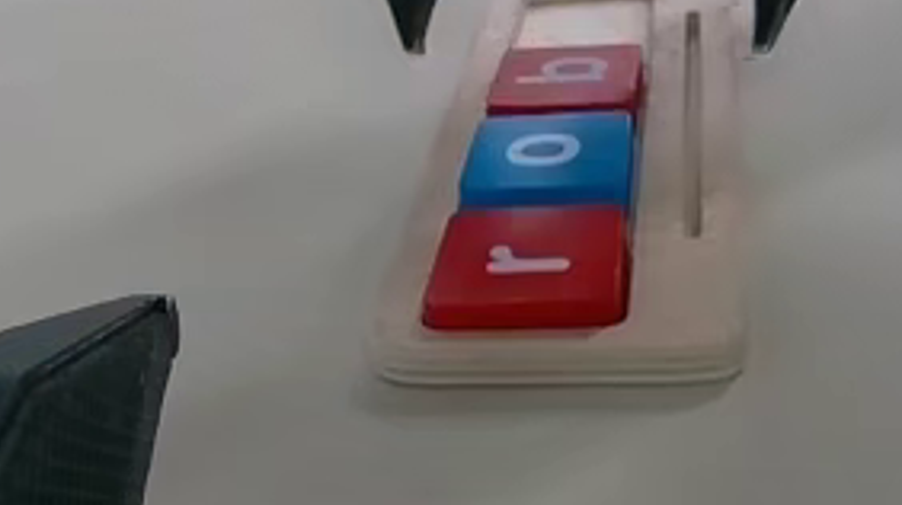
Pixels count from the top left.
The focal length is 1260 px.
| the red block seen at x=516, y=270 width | 3.2 cm |
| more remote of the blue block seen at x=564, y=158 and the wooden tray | The blue block |
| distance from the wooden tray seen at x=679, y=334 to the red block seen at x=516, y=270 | 2.9 cm |
